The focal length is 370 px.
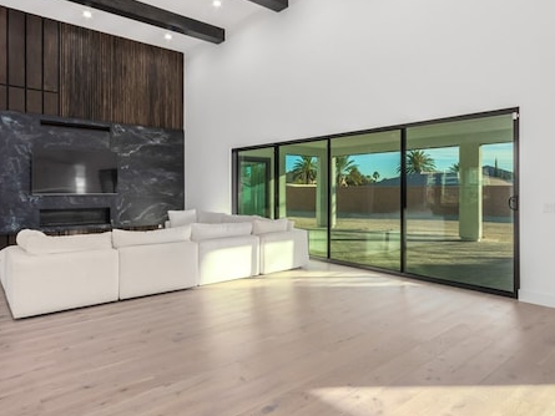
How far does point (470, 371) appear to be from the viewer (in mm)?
2761

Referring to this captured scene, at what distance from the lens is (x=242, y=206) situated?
8523 mm

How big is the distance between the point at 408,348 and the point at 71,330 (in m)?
2.86

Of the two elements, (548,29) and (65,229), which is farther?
(65,229)

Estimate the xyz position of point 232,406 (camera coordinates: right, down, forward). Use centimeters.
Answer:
(-27, 114, 221)

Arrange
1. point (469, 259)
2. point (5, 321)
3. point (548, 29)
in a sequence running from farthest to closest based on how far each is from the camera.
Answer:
point (469, 259), point (548, 29), point (5, 321)

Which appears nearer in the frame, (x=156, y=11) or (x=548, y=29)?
(x=548, y=29)

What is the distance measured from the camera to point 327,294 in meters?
4.59

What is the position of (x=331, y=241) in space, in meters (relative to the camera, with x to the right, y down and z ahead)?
(0.90, 0.56, 6.69)

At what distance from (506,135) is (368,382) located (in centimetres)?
356

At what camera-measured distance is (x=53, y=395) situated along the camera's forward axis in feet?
7.30

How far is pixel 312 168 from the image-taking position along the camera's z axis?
696cm

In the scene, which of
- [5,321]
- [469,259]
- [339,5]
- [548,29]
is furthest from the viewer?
[339,5]

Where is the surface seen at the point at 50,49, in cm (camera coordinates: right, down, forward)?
(-495, -347, 756)

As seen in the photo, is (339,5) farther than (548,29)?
Yes

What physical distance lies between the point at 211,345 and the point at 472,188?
150 inches

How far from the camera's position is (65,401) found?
2.17 m

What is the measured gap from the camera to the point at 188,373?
8.42ft

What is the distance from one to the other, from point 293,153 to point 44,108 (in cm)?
545

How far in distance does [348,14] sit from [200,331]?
17.7 feet

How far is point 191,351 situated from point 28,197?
6460 mm

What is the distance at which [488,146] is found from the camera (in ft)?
15.8

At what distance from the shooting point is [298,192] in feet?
24.1
